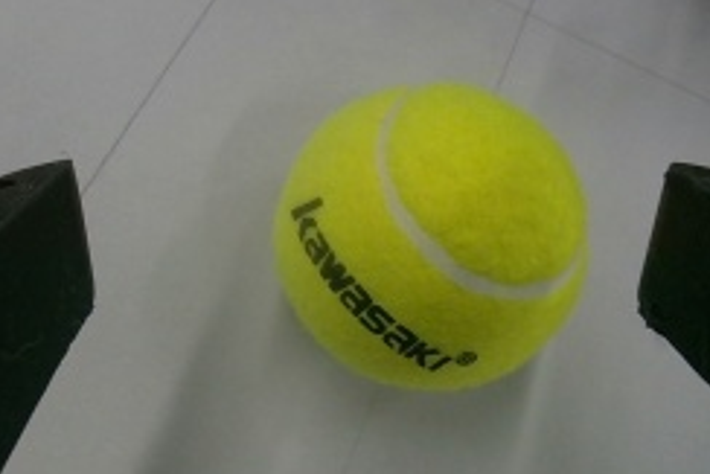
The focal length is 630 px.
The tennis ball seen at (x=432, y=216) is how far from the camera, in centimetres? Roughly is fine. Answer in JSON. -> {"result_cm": 11}
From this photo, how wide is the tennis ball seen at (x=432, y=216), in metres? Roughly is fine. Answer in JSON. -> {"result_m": 0.06}
